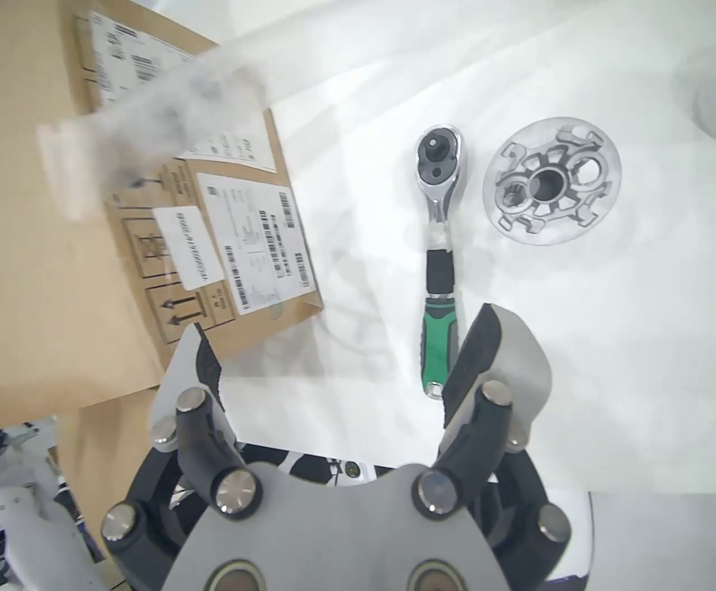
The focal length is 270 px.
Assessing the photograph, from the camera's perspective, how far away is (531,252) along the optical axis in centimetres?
17.7

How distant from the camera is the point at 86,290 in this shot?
0.137m

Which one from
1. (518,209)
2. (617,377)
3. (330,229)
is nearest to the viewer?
(518,209)

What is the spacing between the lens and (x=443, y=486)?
0.195 feet

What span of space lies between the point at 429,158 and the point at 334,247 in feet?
0.373

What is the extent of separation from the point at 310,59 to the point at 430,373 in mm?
280

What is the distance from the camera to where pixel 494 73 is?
0.523 ft

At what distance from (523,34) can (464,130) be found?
62 mm

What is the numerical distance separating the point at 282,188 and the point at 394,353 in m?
0.183

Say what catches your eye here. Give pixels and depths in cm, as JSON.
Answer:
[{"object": "green handle", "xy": [439, 343], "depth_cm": 20.7}, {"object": "box", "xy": [112, 252], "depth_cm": 13.4}, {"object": "round metal disc", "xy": [551, 182], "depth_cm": 12.2}]

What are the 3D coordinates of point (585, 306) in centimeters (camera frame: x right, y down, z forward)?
(15.5, 0.7, 16.9)

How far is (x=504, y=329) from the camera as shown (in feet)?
0.289

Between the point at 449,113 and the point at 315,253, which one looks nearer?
the point at 449,113

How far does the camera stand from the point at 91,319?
140mm

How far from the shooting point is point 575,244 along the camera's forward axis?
16.3 centimetres

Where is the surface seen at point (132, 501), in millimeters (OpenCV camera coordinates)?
(-53, 50, 63)

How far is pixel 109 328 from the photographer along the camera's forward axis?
0.463 feet

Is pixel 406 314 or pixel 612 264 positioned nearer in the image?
pixel 612 264
